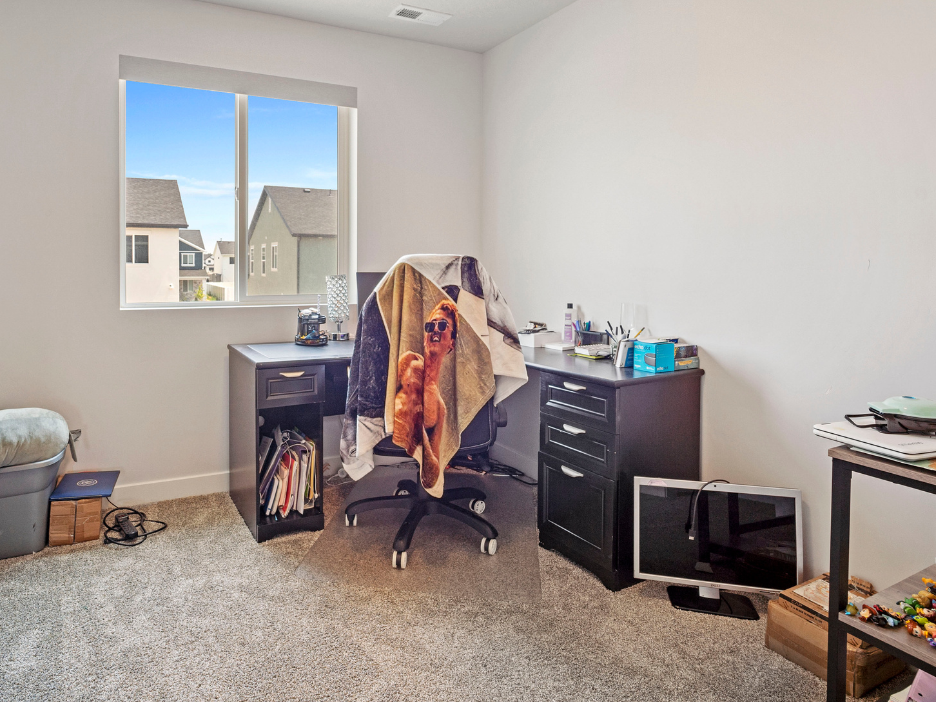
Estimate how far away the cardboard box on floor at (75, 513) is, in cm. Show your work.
Edges: (73, 473), (73, 543)
Real size ≈ 30.2 cm
Size in the image = 543 - 473 = 70 px
Focal length ≈ 630 px
Depth = focal length · real size / size in the image = 630 · 30.2 / 70 = 271.8 cm
